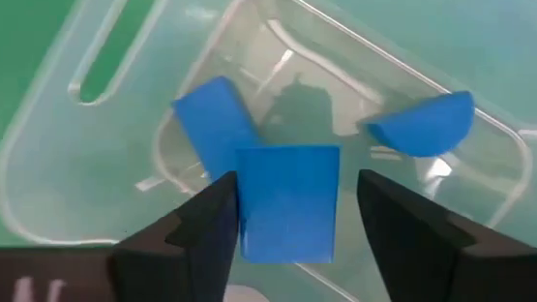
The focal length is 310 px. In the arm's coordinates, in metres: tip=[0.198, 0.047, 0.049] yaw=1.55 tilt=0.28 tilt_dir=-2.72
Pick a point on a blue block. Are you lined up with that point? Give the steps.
Blue block: at (287, 202)
Spot straight below the gripper: (297, 182)
Gap right in the picture: about -0.003 m
Gap up in the picture: about -0.005 m
Picture right, in the arm's axes = (cos(yaw), sin(yaw)) = (cos(1.55), sin(1.55)) = (0.021, 1.000)
Picture up, in the arm's axes = (-sin(yaw), cos(yaw)) = (-1.000, 0.021)
Move = gap right * picture right + gap up * picture up = -0.003 * (0.021, 1.000) + (-0.005) * (-1.000, 0.021) = (0.005, -0.003) m
Goal = tip + move = (0.198, 0.047) + (0.005, -0.003) = (0.203, 0.044) m
Length of the move = sqrt(0.005^2 + (-0.003)^2) = 0.006 m
Lined up (within 0.02 m)? 0.006 < 0.02, so yes
